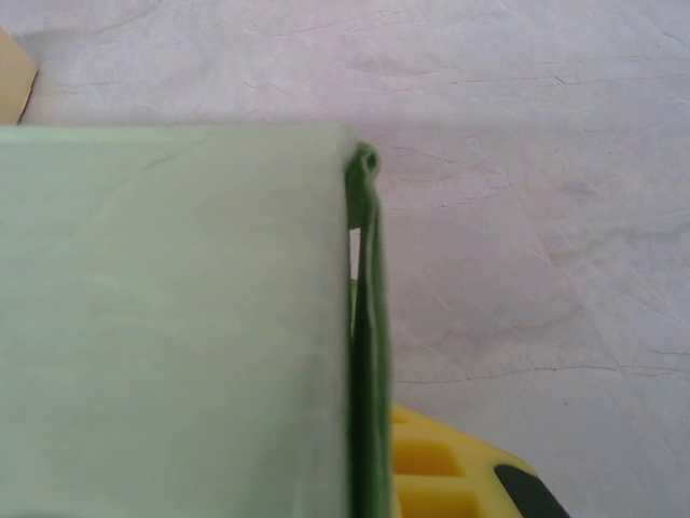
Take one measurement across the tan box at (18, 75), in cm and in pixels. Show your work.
True span ≈ 4.9 cm
Opposite edges: (18, 44), (18, 121)
Apparent span = 121 - 44 = 77 px
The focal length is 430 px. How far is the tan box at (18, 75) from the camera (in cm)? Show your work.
Distance from the camera = focal length * true span / apparent span = 430 * 4.9 / 77 = 27.4 cm
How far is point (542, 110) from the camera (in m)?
0.197
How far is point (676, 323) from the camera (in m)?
0.152
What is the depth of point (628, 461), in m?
0.140
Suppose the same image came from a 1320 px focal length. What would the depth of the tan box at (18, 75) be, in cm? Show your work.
Distance from the camera = focal length * true span / apparent span = 1320 * 4.9 / 77 = 84.0 cm
